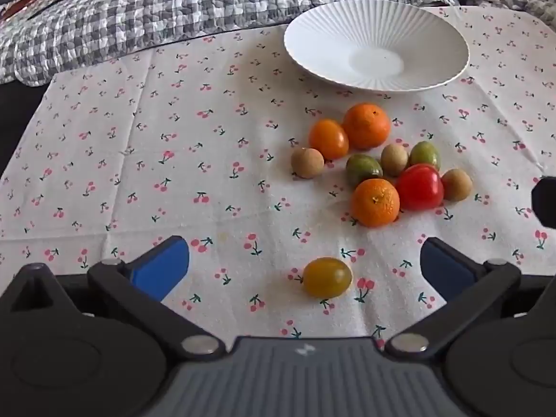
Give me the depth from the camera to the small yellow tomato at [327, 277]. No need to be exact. It's 0.22 meters away.
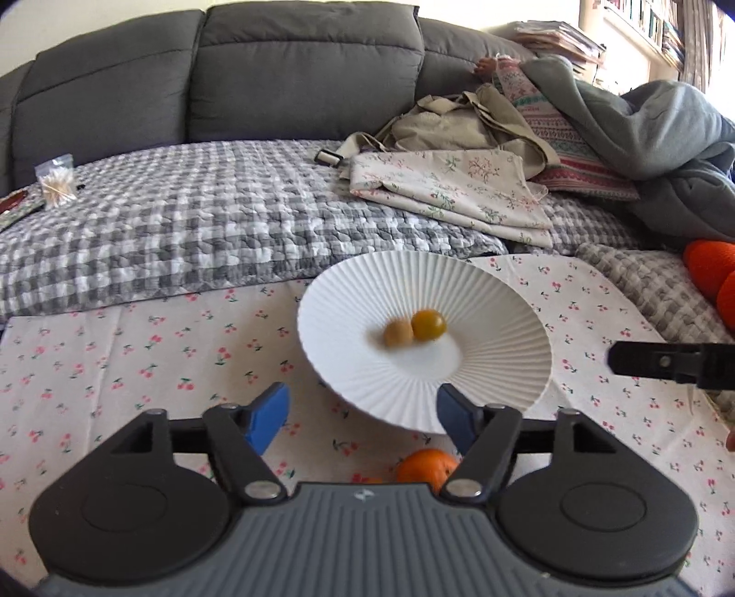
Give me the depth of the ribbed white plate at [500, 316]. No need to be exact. It's 0.31 meters away.
